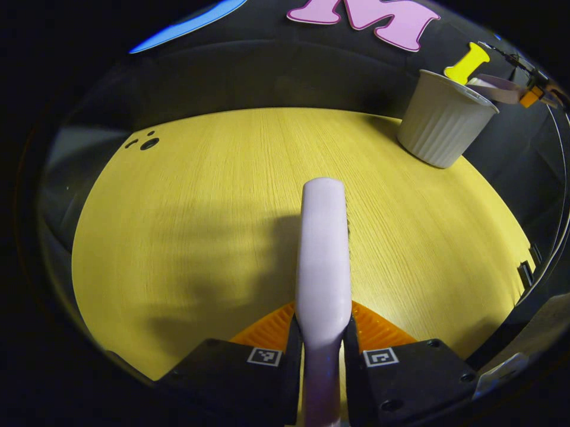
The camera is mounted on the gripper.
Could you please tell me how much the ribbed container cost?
I'm sorry, but I can't tell its price from the photo.
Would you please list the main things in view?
Table, gripper, pale held object, ribbed container, yellow item, dark walls, pink and blue shapes.
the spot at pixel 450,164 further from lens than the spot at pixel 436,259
Yes.
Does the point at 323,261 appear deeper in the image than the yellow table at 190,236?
No.
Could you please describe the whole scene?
A gripper with orange parts and black-and-white markers holds a pale, rounded object over a yellow wood-grain table. A light grey ribbed container stands towards the back right with something yellow sticking out of it. Dark walls surround the table, with pink and blue shapes at the top.
